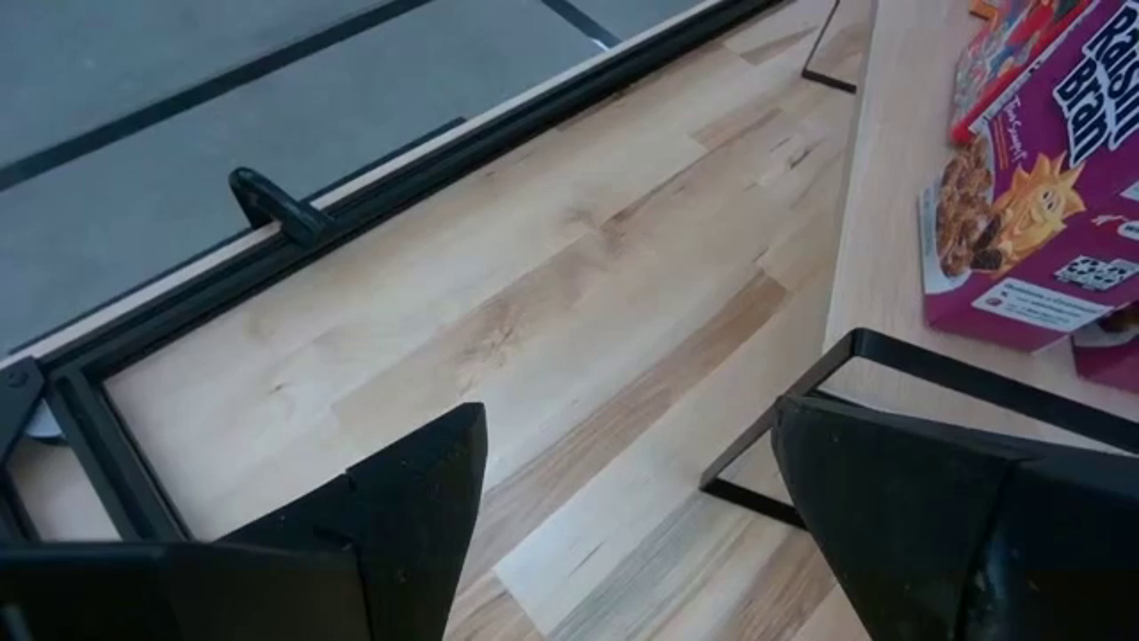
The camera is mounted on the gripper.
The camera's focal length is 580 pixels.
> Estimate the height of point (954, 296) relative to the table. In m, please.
It's 0.165 m up.
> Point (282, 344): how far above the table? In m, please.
Its height is 0.000 m.
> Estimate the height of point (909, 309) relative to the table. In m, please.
It's 0.147 m up.
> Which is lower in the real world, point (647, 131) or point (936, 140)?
Point (647, 131) is lower.
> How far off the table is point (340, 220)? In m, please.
It's 0.017 m up.
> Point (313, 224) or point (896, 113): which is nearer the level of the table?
It's point (313, 224).
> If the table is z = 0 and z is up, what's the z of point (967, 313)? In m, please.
Its height is 0.162 m.
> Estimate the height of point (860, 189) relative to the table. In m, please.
It's 0.145 m up.
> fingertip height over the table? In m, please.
The drop is 0.222 m.
